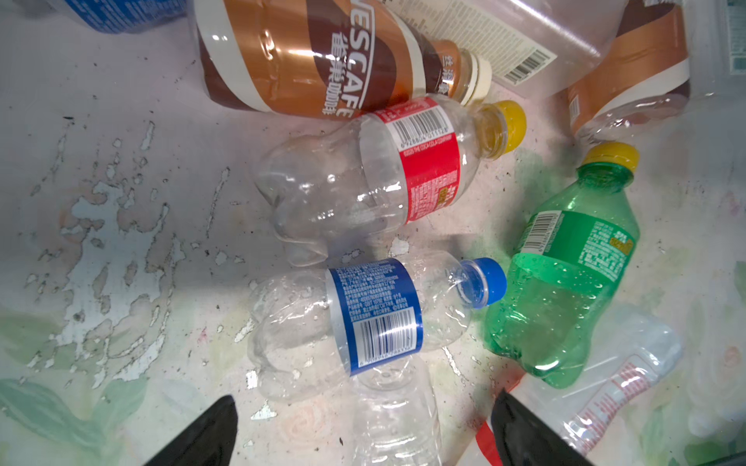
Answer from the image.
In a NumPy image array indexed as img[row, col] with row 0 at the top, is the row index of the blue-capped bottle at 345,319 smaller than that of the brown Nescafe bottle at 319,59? No.
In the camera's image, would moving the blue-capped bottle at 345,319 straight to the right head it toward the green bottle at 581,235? Yes.
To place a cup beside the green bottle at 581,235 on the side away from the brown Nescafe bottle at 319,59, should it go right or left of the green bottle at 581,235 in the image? Right.
